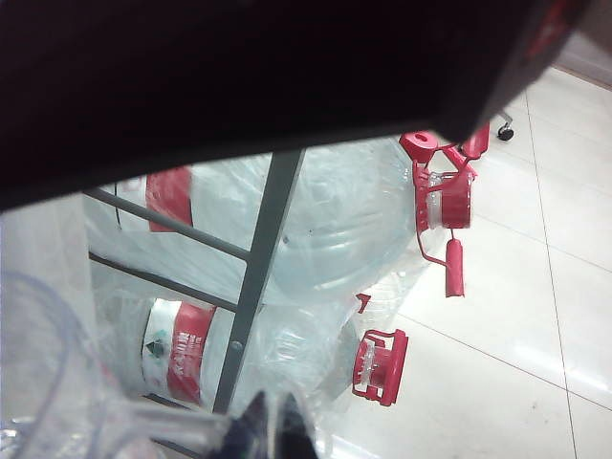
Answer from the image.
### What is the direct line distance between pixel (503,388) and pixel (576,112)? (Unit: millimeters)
about 1749 mm

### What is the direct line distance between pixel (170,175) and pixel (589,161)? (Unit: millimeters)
about 1865 mm

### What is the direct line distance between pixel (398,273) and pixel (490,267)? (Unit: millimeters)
about 488 mm

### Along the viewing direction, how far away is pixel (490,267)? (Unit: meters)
about 1.172 m

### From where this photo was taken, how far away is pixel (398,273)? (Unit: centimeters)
about 80.2 cm

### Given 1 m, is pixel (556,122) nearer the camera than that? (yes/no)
no

